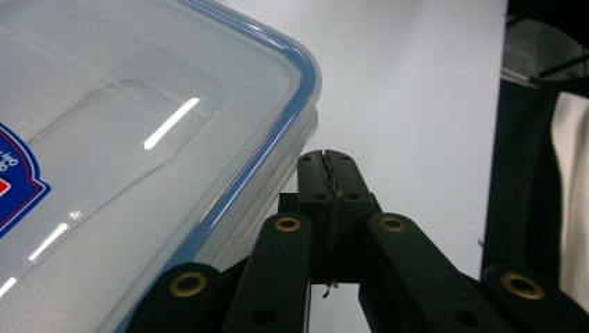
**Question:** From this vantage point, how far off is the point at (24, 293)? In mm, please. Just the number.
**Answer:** 117

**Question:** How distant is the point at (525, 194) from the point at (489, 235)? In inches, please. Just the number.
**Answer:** 1.6

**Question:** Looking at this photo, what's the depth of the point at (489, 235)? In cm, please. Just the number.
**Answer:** 17.2

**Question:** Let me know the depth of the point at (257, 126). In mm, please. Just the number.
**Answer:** 166

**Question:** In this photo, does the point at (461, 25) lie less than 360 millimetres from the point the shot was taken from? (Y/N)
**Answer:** Y.

